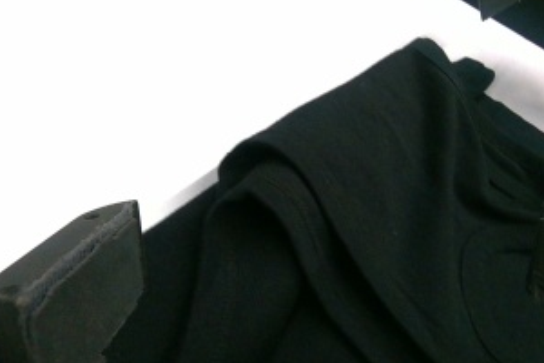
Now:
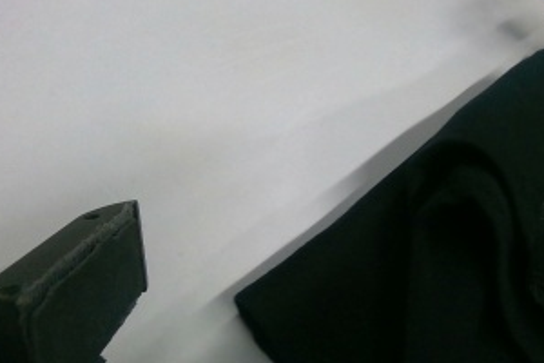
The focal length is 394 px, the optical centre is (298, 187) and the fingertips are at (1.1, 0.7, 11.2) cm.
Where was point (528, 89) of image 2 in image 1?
[377, 84]
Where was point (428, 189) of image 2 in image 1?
[227, 188]
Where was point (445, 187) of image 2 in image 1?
[236, 186]
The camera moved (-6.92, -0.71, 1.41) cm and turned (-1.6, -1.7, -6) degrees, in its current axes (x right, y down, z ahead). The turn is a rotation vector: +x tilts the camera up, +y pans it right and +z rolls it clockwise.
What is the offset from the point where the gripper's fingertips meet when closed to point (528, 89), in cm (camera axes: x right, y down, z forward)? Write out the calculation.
In image 1: (377, 84)
Lens distortion: small
Without the rotation = (377, 84) rotated by (1.6, 1.7, 6) degrees = (401, 81)
Disparity in x = 401 - 528 = -127 px
Pixels from centre = 401 - 298 = 103 px
Depth = (focal length * move right - pixels from centre * move ahead) / disparity = (394 * (-6.92) - 103 * 1.41) / (-127) = (-2726.48 - 145.23) / (-127) = -2871.71 / (-127) = 22.6 cm
Right of the camera ~ 13.3 cm
Down from the camera ~ -5.7 cm
Offset = (right, down, depth) - fingertips = (13.3, -5.7, 22.6) - (1.1, 0.7, 11.2) = (12.2, -6.4, 11.4) cm
Is that point where the fingertips would close? no
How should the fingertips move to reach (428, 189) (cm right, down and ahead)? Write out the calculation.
In image 1: (227, 188)
Lens distortion: small
Without the rotation = (227, 188) rotated by (1.6, 1.7, 6) degrees = (240, 170)
Disparity in x = 240 - 428 = -188 px
Pixels from centre = 240 - 298 = -58 px
Depth = (focal length * move right - pixels from centre * move ahead) / disparity = (394 * (-6.92) - (-58) * 1.41) / (-188) = (-2726.48 - (-81.78)) / (-188) = -2644.7 / (-188) = 14.1 cm
Right of the camera = (x - centre x) * depth / focal length = (428 - 298) * 14.1 / 394 = 4.7 cm
Down from the camera = (y - centre y) * depth / focal length = (189 - 187) * 14.1 / 394 = 0.1 cm
Offset = (right, down, depth) - fingertips = (4.7, 0.1, 14.1) - (1.1, 0.7, 11.2) = (3.6, -0.6, 2.9) cm
Is that point where the fingertips would close? no
